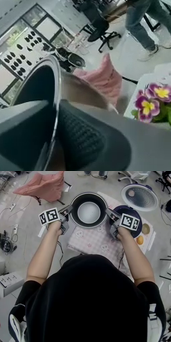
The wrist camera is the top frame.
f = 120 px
[request] please estimate depth for the spot at (51,2)
In centimeters, please. Roughly is fine. Write numbers in words.
[reply] three hundred ninety-one centimetres
[request] Depth of the spot at (5,73) from the viewer? In centimeters, please. Roughly is fine. Write numbers in words.
[reply] three hundred seventy-seven centimetres
[request] Checking: how far is the spot at (26,3) from my camera right now? In centimeters, please. Roughly is fine. Write numbers in words.
[reply] three hundred fifty centimetres
[request] Which object has the greater depth, the spot at (125,93) or the spot at (2,13)?
[reply] the spot at (2,13)
[request] Please tell me the depth of the spot at (61,2) as seen from the camera. In centimeters, please. Roughly is fine. Write numbers in words.
[reply] three hundred seventy-two centimetres
[request] What's the distance to the spot at (36,2) from the camera position? In centimeters, please. Roughly is fine. Write numbers in words.
[reply] three hundred sixty-seven centimetres
